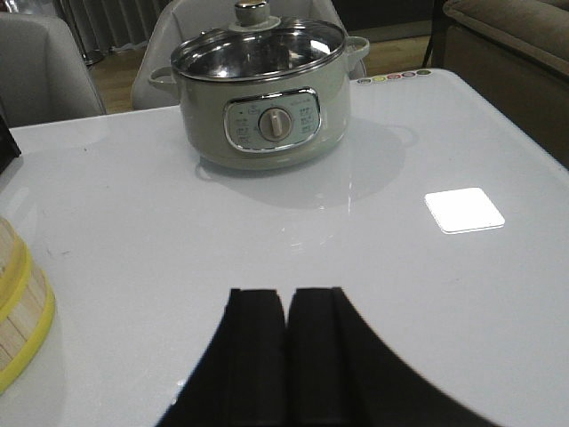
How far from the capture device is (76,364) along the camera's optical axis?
15.25 inches

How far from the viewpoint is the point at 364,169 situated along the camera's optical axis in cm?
58.4

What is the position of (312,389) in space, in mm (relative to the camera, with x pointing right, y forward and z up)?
(6, 83, -35)

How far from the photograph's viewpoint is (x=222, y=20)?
2.993 ft

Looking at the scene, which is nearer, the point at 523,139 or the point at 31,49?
the point at 523,139

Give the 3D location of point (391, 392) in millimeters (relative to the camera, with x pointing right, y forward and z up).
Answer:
(19, 75, -32)

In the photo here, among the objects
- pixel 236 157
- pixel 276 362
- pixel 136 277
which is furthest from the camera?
pixel 236 157

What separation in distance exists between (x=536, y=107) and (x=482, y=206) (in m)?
0.856

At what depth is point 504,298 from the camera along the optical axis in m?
0.394

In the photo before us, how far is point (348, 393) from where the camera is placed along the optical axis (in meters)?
0.082

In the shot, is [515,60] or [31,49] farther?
[515,60]

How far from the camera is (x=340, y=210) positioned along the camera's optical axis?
0.519m

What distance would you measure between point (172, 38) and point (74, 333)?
66.5cm

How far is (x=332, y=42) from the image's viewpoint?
1.890 ft

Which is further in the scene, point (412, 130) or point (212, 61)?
point (412, 130)

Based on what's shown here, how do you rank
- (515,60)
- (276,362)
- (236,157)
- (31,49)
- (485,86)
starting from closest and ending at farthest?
(276,362)
(236,157)
(31,49)
(515,60)
(485,86)

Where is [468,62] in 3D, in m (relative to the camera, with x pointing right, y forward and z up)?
(0.622, 1.466, 0.467)

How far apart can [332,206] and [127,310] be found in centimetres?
25.2

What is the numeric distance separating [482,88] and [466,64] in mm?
125

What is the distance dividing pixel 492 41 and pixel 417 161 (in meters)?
0.955

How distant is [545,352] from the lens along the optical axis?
0.348 m

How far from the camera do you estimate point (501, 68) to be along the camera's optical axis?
1.295m

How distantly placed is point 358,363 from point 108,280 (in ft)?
1.424
